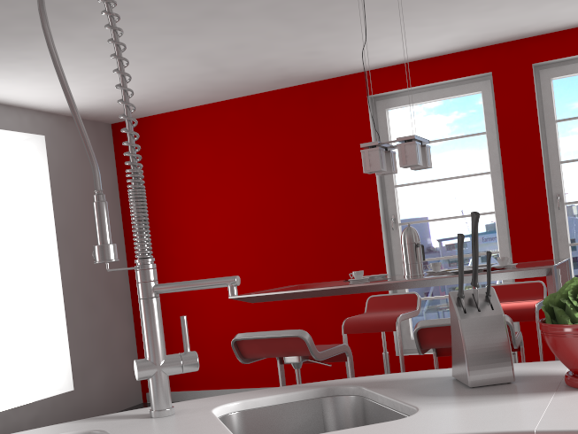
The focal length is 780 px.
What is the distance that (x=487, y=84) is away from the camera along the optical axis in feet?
19.9

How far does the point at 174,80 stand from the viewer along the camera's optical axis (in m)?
6.01

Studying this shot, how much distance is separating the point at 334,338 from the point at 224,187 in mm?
1635

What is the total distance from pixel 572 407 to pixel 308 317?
5410 millimetres

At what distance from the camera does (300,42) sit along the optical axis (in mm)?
5347

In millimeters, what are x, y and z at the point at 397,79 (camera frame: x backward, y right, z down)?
(-6246, 862, -1085)

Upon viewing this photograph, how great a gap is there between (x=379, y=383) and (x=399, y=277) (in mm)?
2604

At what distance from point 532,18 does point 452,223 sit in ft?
5.47

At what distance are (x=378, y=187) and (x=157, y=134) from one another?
2143mm

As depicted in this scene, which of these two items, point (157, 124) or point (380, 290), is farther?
point (157, 124)

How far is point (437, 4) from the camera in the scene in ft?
15.8

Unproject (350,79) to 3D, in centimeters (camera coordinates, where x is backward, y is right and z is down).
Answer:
(-641, 50, -111)

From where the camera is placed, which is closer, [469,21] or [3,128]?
[469,21]

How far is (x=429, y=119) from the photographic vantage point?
6259mm

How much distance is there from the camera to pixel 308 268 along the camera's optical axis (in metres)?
6.56

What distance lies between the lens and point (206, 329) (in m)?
6.98

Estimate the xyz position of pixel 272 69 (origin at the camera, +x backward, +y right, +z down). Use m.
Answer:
(-5.99, -0.12, -1.10)

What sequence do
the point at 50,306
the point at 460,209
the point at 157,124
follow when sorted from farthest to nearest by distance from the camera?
the point at 157,124 → the point at 50,306 → the point at 460,209

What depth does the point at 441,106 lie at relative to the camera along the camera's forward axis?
20.4 feet

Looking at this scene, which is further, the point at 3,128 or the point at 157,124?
the point at 157,124

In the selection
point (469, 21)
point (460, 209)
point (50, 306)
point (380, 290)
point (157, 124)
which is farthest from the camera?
point (157, 124)

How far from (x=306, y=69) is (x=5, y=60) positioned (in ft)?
7.15

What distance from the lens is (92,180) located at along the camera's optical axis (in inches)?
278
